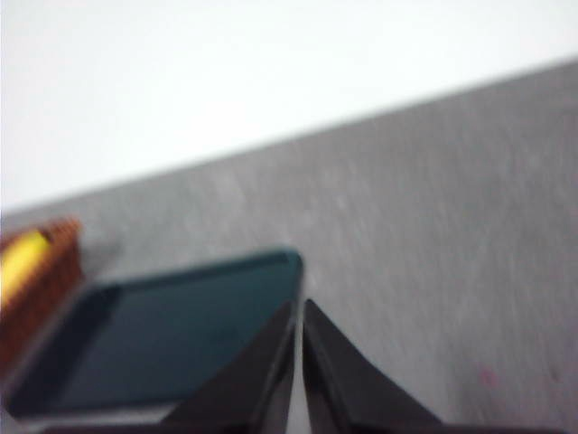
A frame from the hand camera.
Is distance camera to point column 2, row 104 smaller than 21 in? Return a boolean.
False
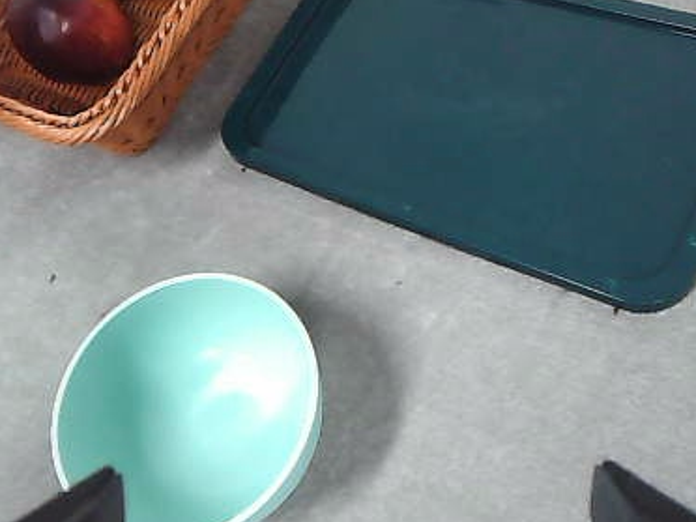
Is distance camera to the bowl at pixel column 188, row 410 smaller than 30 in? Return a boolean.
True
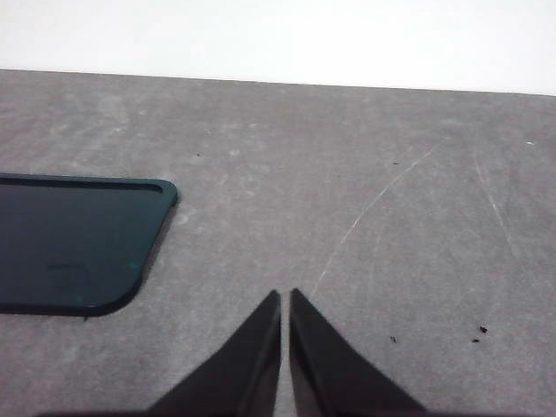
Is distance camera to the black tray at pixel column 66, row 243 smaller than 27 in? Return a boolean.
True
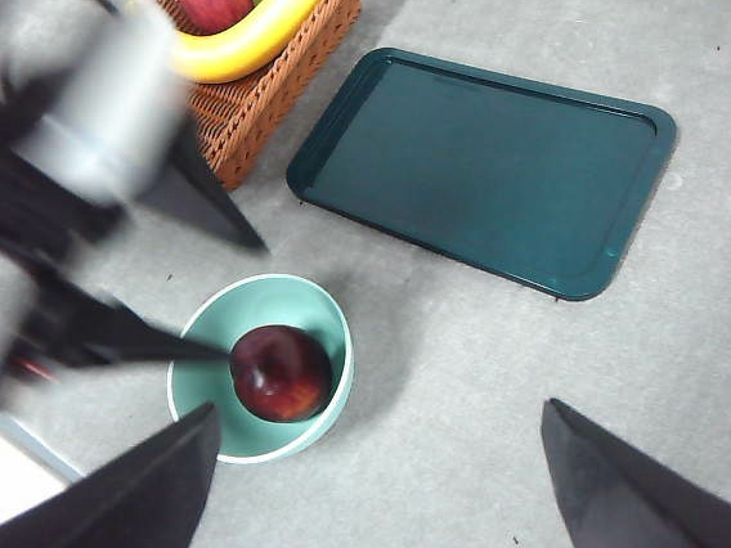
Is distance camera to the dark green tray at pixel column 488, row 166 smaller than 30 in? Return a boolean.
True
